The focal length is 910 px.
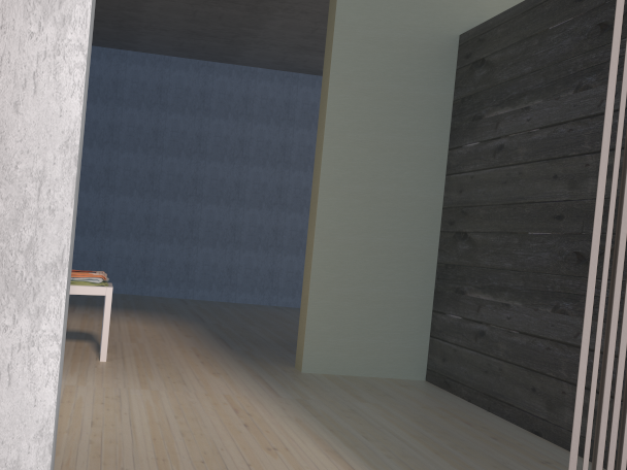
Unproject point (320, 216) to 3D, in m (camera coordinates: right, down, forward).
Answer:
(0.04, -0.11, 5.51)

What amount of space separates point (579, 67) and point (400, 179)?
1.64 m

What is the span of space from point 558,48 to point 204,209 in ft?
22.0

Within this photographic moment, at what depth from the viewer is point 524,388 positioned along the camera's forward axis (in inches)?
173

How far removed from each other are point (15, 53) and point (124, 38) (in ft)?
28.0

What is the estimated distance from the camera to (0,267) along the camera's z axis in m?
1.54

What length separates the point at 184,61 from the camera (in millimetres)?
10538

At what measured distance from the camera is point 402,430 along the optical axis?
13.2ft

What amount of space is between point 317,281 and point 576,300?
1.89 meters

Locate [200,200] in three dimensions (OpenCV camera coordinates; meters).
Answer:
(-1.31, -0.40, 10.60)

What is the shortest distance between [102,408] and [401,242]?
2397mm

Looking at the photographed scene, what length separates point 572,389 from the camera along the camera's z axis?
3.95 metres

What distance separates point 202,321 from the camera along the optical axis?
8.11 metres

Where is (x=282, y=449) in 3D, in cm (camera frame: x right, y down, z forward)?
(-12, 81, 341)

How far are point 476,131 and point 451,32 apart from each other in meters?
0.78

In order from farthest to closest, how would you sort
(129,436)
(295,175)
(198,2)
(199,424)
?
(295,175) > (198,2) > (199,424) > (129,436)

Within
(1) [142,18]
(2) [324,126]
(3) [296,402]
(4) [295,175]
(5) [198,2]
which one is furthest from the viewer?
(4) [295,175]

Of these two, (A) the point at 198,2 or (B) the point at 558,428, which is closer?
(B) the point at 558,428

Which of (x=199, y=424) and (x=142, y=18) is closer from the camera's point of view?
(x=199, y=424)

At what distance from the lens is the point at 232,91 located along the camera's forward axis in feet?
35.0

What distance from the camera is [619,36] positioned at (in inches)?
79.7

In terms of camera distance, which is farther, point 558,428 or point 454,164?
point 454,164

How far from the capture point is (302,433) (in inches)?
148
